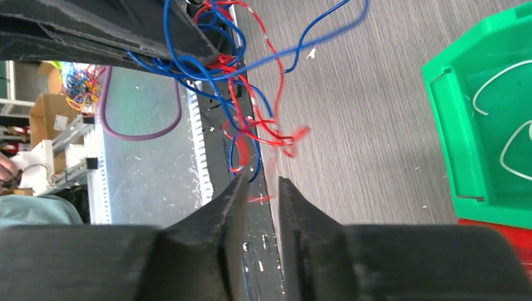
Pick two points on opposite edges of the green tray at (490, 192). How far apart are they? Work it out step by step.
Actual span ≈ 12.5 cm
Edge pixels: (477, 24), (477, 220)
Apparent span = 220 - 24 = 196 px
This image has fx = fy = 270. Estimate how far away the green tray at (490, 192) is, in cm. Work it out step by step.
Distance = focal length * actual span / apparent span = 270 * 12.5 / 196 = 17.2 cm
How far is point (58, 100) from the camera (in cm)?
216.0
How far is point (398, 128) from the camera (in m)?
0.255
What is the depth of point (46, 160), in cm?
78.5
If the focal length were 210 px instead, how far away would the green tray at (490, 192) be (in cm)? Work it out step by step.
Distance = focal length * actual span / apparent span = 210 * 12.5 / 196 = 13.4 cm
